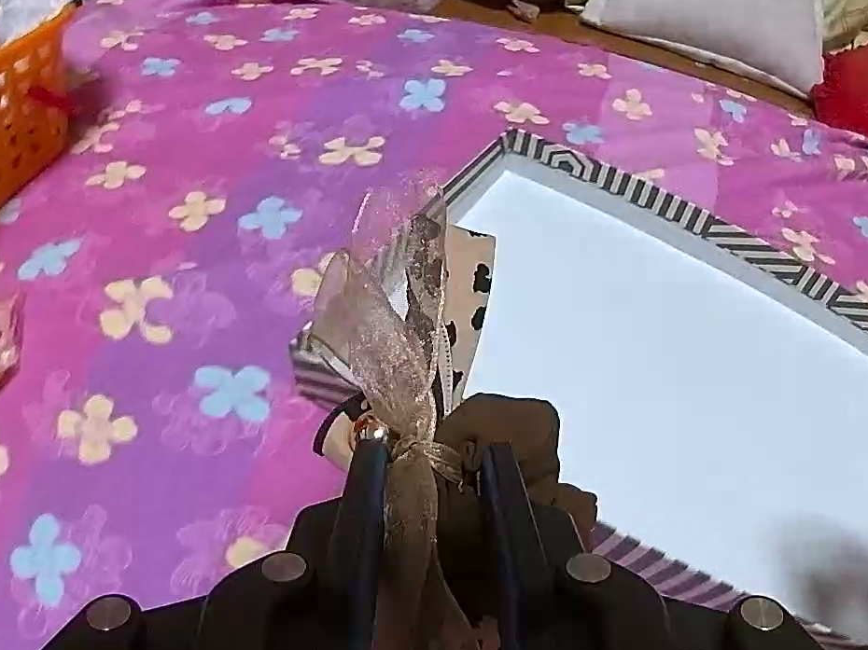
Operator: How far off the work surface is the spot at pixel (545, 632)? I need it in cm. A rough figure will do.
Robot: About 15 cm.
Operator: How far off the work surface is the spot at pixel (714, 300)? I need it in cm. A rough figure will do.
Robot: About 0 cm.
